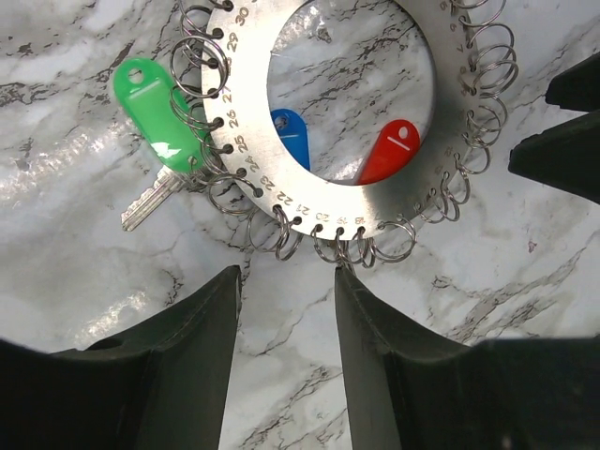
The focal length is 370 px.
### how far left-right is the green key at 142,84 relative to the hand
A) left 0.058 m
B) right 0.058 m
A

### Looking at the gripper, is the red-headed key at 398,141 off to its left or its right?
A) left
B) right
B

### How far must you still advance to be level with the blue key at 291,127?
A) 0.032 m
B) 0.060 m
B

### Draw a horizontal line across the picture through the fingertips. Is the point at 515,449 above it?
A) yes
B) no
B

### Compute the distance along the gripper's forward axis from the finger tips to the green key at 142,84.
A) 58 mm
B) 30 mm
A

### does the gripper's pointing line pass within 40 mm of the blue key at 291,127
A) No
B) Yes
B

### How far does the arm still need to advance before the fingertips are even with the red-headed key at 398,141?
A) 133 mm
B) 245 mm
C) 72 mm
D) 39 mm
C

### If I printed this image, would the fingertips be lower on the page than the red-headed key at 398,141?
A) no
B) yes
B

